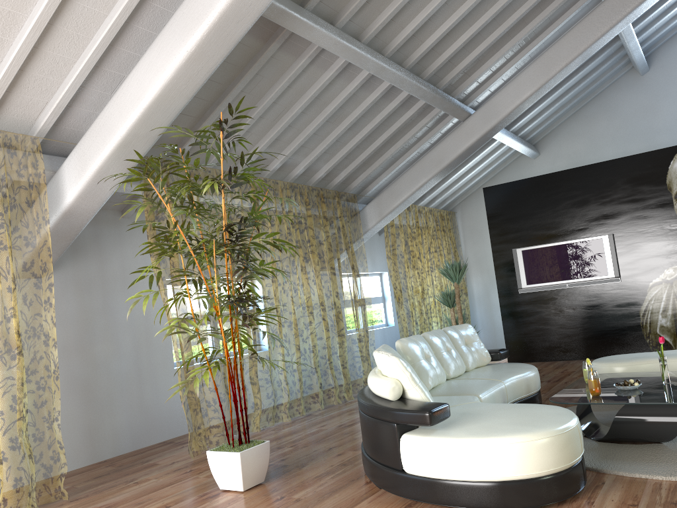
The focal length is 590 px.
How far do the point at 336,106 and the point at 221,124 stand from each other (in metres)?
2.32

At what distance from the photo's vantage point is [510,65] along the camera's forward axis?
711 centimetres

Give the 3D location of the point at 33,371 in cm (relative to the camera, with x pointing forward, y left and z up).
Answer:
(886, 461, -177)

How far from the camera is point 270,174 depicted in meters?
6.45

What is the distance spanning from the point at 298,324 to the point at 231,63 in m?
6.43

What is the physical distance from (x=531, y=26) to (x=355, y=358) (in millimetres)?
7276

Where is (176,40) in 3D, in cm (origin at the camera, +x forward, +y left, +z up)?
(368, 102, 134)

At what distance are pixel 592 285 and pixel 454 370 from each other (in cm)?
393

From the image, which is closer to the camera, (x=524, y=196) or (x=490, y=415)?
(x=490, y=415)

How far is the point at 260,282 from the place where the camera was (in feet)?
12.0

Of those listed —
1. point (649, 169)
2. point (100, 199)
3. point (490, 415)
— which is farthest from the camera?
point (649, 169)

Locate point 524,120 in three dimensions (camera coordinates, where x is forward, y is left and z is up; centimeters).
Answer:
(877, -279, 200)

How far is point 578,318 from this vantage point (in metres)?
7.99

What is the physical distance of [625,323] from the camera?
766cm

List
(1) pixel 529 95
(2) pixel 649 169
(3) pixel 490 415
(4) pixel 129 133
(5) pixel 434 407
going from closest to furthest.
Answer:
1. (5) pixel 434 407
2. (3) pixel 490 415
3. (4) pixel 129 133
4. (1) pixel 529 95
5. (2) pixel 649 169

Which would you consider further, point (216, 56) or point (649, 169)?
point (649, 169)

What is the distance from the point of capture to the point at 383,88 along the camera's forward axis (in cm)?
612

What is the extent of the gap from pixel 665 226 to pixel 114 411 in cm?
676

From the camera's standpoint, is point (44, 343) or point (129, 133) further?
point (44, 343)

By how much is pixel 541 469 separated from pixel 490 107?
5.12m

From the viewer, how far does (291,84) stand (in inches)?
212

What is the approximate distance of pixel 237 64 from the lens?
481 centimetres

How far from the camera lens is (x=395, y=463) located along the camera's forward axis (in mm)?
3254
